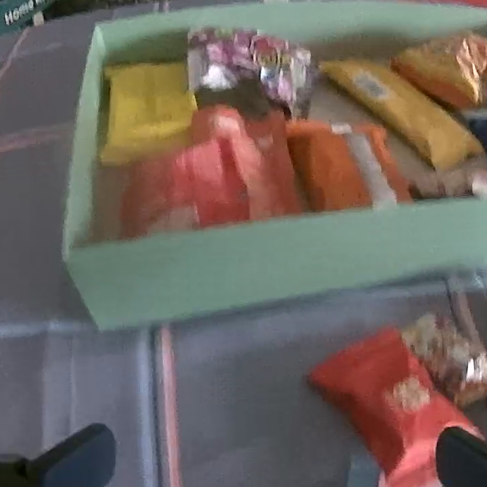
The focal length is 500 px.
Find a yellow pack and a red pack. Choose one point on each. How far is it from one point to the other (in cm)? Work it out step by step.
Yellow pack: at (438, 137), depth ≈ 31.0 cm
Red pack: at (375, 381), depth ≈ 20.9 cm
Gap in the image plane ≈ 16.0 cm
Depth gap = 31.0 - 20.9 = 10.1 cm
Straight-line distance = sqrt(gap in the image plane^2 + depth gap^2) = sqrt(16.0^2 + 10.1^2) = 18.9 cm
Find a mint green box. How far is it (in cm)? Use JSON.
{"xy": [160, 278], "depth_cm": 21.4}
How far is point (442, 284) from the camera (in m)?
0.26
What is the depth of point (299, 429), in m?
0.21
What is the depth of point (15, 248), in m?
0.27
